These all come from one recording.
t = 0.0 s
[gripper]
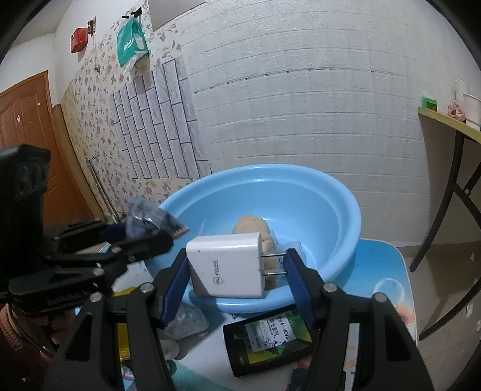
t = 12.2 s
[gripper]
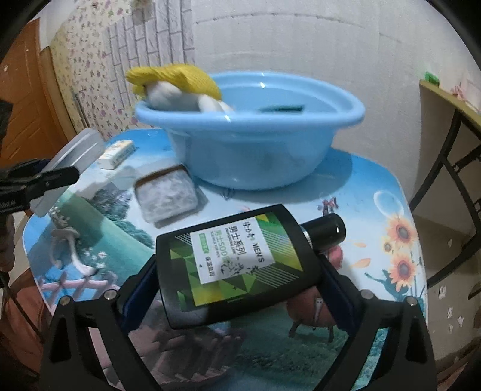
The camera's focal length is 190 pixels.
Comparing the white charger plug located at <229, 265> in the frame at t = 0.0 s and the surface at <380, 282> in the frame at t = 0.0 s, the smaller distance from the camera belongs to the white charger plug located at <229, 265> in the frame at t = 0.0 s.
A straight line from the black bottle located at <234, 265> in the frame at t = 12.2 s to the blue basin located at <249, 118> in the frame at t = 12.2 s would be 0.078 meters long.
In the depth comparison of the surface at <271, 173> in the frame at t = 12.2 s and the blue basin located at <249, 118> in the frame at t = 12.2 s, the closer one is the blue basin located at <249, 118> in the frame at t = 12.2 s.
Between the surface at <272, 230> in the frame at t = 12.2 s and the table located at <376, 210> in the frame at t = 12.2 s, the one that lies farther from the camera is the table located at <376, 210> in the frame at t = 12.2 s.
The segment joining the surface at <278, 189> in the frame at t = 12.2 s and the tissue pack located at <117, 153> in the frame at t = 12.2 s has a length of 0.252 meters.
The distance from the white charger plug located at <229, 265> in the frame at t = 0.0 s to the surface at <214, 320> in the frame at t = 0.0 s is 0.133 meters.
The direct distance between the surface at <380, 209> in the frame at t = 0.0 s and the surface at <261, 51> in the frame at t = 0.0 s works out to 0.778 meters.
